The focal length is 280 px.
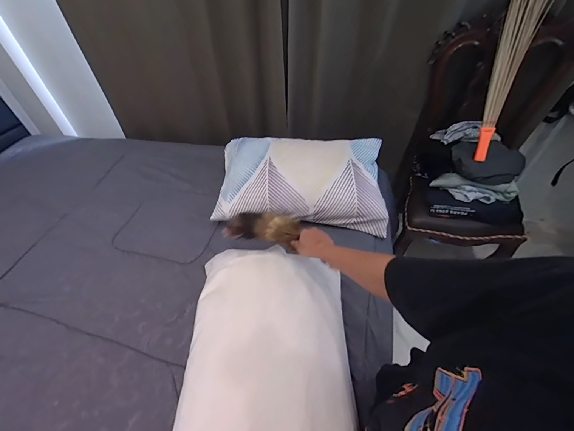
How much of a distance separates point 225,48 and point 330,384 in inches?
49.31

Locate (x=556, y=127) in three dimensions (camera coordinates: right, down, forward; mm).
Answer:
(951, -309, 1071)

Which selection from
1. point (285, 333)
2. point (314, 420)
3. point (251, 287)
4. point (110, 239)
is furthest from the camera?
point (110, 239)

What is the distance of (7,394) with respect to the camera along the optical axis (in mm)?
664

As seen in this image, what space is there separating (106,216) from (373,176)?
1027mm

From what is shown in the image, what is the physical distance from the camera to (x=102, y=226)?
3.403 ft

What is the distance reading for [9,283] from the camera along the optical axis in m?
0.868

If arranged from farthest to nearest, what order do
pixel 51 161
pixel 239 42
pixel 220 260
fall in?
pixel 51 161 → pixel 239 42 → pixel 220 260

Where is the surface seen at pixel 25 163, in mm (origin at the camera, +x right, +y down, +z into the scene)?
(-1245, -245, 1262)

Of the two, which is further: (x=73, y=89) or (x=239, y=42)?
(x=73, y=89)

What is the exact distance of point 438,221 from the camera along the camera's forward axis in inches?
47.52

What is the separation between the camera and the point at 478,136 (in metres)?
1.122

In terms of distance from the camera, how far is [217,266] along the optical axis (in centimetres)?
80.3

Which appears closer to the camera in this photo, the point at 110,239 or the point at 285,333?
the point at 285,333

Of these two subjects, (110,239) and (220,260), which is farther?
(110,239)

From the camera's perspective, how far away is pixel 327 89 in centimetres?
132.7

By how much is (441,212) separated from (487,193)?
169 millimetres

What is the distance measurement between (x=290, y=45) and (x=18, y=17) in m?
1.164

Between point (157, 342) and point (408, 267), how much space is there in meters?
0.717

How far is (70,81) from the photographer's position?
133.4 centimetres

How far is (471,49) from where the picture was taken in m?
1.028

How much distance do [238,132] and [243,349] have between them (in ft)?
3.780

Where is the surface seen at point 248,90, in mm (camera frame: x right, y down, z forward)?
(-184, -573, 1299)
